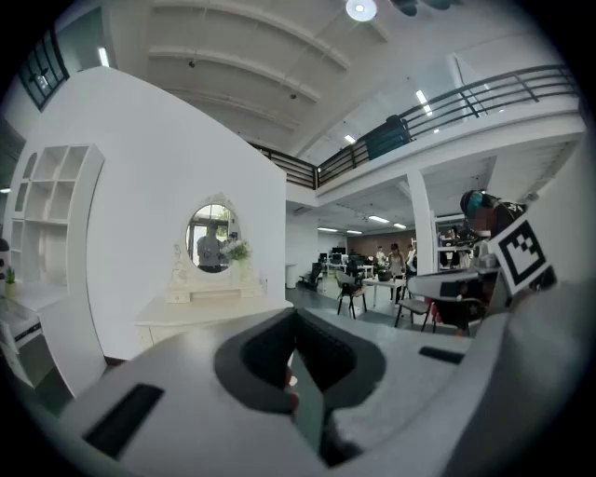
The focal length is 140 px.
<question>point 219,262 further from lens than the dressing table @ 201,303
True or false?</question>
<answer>true</answer>
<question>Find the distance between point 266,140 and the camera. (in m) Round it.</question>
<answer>I'd estimate 4.94 metres.</answer>
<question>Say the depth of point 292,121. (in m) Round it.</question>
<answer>Close to 4.20 metres.</answer>
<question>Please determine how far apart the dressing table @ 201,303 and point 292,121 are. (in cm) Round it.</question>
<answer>It comes to 580 centimetres.</answer>
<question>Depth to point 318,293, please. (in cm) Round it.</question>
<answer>Maybe 349 centimetres.</answer>
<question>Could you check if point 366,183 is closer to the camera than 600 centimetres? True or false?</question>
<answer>true</answer>
